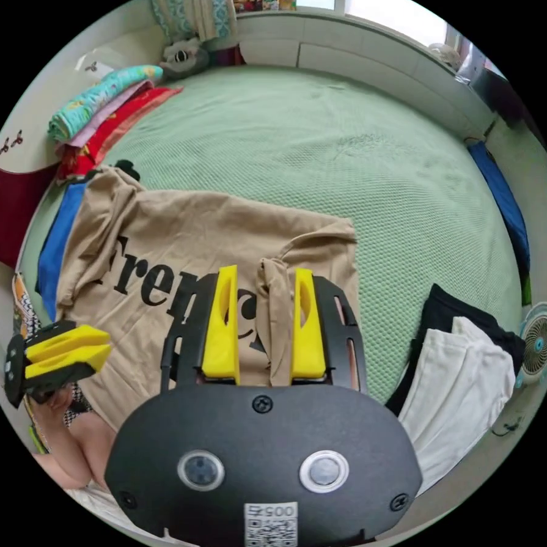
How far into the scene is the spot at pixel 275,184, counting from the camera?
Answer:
Looks like 25.1 centimeters.
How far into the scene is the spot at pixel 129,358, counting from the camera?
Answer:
Looks like 18.6 centimeters.
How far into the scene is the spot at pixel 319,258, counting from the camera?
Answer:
Looks like 20.8 centimeters.
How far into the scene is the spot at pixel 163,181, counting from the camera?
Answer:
Looks like 26.1 centimeters.
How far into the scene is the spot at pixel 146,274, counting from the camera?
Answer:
Looks like 21.6 centimeters.
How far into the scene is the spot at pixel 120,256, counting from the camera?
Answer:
Looks like 21.7 centimeters.
